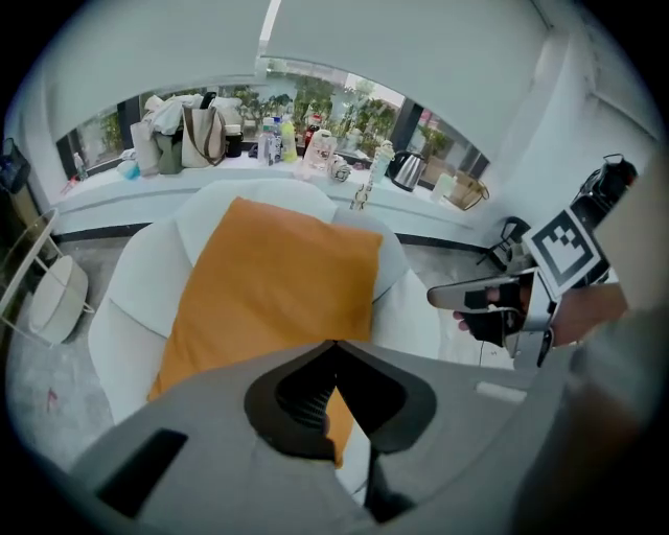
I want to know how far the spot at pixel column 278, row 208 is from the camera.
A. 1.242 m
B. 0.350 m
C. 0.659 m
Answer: B
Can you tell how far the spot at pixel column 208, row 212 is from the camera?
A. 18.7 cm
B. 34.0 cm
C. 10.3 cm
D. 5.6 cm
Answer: B
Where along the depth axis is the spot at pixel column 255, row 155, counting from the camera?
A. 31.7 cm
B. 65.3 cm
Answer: B
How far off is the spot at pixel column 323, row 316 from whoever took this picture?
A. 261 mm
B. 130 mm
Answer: A
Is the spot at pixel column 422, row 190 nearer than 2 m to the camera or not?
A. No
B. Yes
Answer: B
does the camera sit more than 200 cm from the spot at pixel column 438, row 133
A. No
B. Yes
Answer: A
